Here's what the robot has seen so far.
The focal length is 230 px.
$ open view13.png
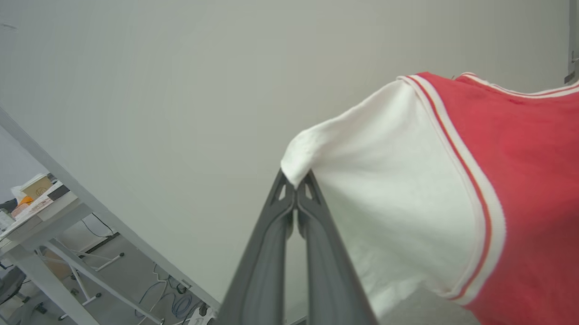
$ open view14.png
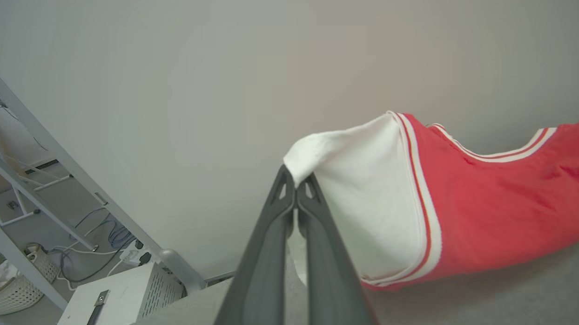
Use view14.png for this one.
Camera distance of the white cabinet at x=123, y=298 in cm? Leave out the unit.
55.5

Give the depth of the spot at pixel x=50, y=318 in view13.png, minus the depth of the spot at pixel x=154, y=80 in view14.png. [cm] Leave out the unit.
128.6

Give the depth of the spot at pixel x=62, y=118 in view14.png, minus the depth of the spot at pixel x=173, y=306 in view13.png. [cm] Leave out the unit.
-84.4

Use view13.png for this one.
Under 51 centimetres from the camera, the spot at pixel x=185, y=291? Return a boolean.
false

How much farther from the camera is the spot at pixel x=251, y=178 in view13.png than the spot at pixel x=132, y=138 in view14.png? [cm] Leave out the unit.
11.5

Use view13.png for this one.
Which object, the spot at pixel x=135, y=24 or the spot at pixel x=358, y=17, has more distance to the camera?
spot at pixel x=358, y=17

